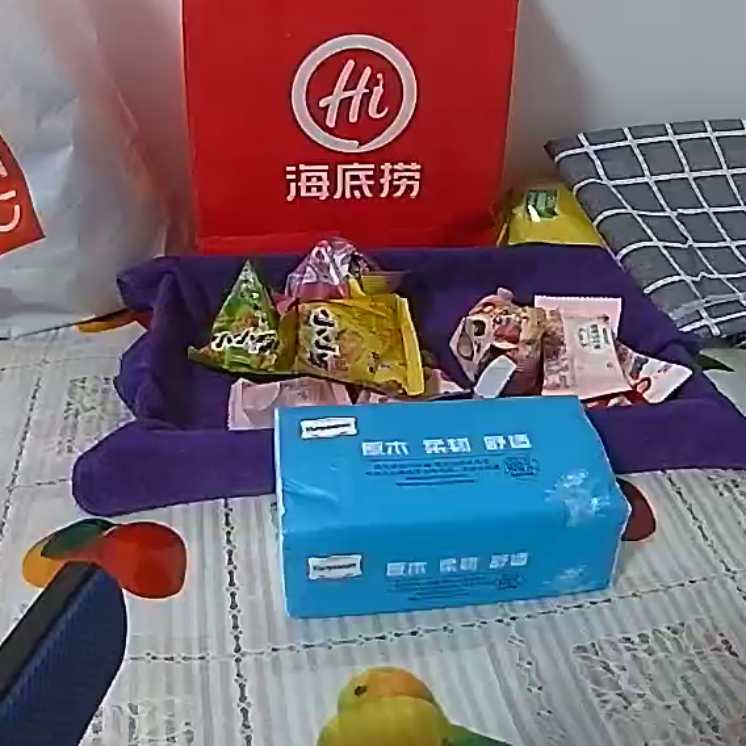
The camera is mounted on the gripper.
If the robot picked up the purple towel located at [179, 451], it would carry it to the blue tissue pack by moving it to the right in the frame.
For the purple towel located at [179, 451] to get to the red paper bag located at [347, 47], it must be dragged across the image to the right.
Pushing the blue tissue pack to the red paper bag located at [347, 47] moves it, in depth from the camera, farther
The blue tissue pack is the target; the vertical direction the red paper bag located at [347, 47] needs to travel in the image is down.
